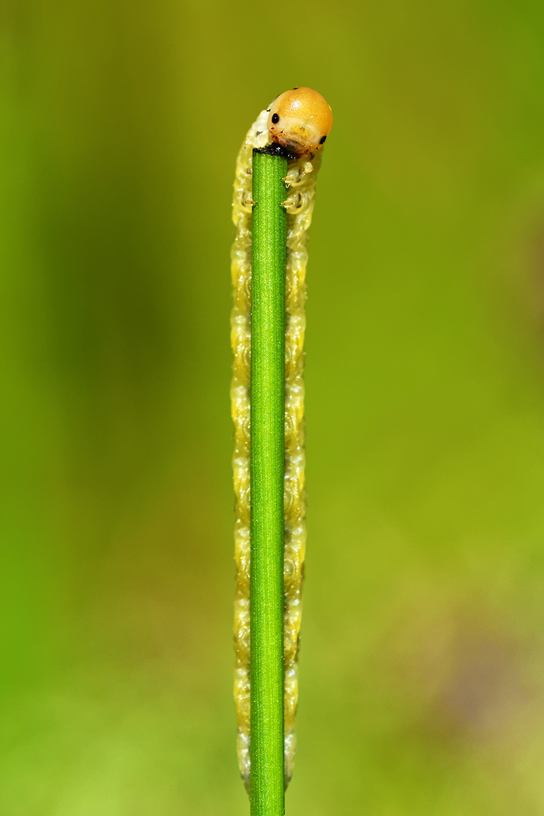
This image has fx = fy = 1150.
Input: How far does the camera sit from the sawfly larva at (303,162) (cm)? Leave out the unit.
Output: 3.4
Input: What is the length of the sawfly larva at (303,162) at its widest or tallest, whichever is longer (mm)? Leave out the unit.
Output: 22
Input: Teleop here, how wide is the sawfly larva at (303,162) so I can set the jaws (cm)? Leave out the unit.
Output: 0.2
